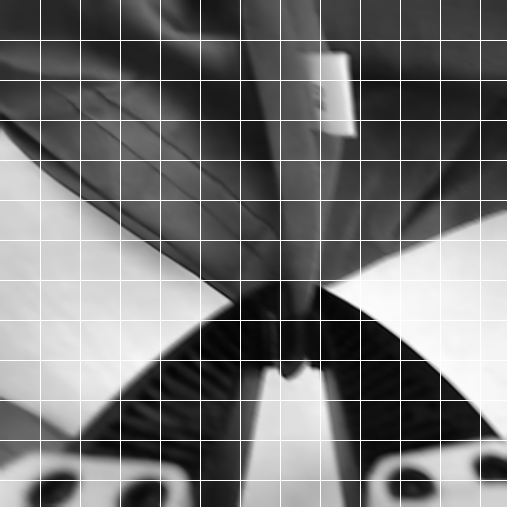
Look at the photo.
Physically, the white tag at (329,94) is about 0.8 inches in length.
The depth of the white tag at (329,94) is 5.5 inches.
